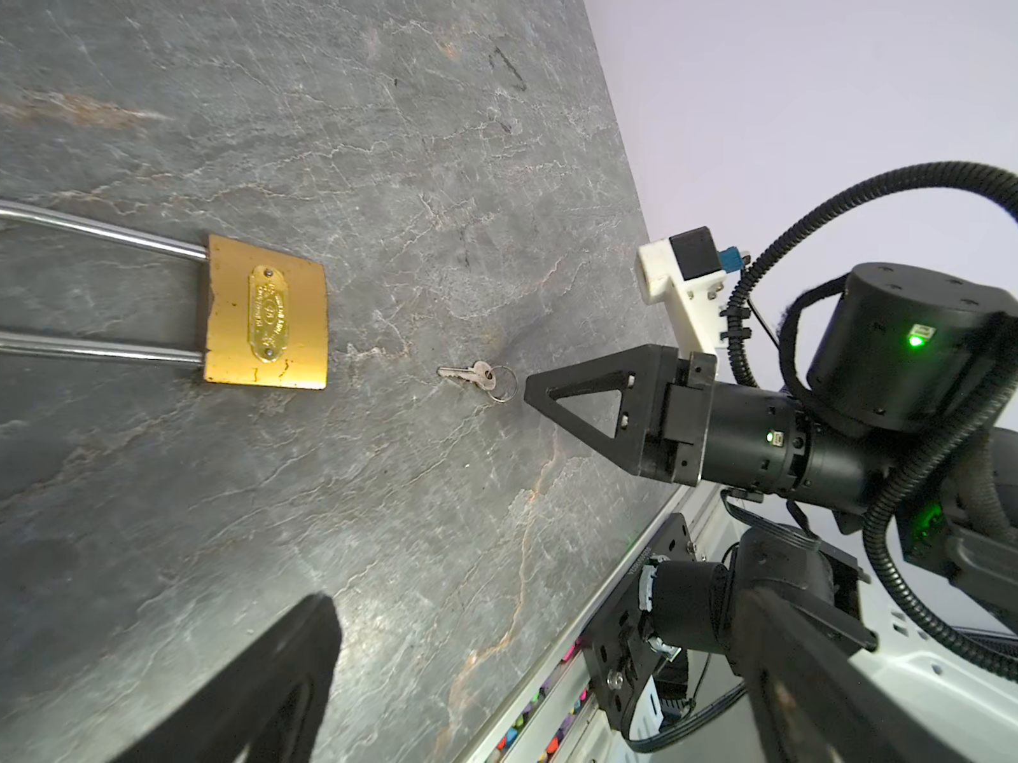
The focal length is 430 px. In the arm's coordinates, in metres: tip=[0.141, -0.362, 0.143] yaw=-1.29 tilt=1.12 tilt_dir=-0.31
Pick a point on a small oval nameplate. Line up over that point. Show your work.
Small oval nameplate: pixel (268, 323)
Spot straight below the gripper: (279, 597)
Gap right in the picture ≈ -0.031 m
Gap up in the picture ≈ 0.096 m
Picture right, in the arm's axes = (cos(yaw), sin(yaw)) = (cos(-1.29), sin(-1.29)) = (0.277, -0.961)
Picture up, in the arm's axes = (-sin(yaw), cos(yaw)) = (0.961, 0.277)
Move = gap right × picture right + gap up × picture up = -0.031 × (0.277, -0.961) + 0.096 × (0.961, 0.277) = (0.084, 0.056) m
Goal = tip + move = (0.141, -0.362) + (0.084, 0.056) = (0.225, -0.306) m
Distance to move = √(0.084² + 0.056²) = 0.101 m
Lined up already (within 0.02 m)? 0.101 ≥ 0.02, so no
